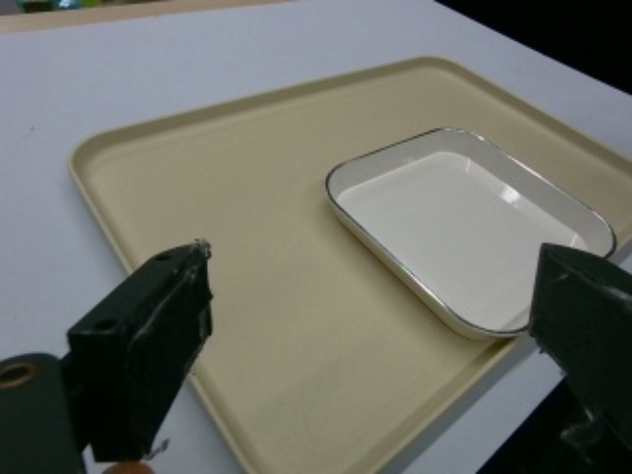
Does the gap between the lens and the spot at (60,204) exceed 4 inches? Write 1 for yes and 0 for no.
1

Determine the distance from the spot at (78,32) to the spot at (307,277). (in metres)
0.343 metres

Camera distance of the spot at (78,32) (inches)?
15.8 inches

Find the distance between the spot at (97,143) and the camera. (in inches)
11.1 inches

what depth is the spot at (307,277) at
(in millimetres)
235 millimetres

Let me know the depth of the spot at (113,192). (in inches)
10.2 inches

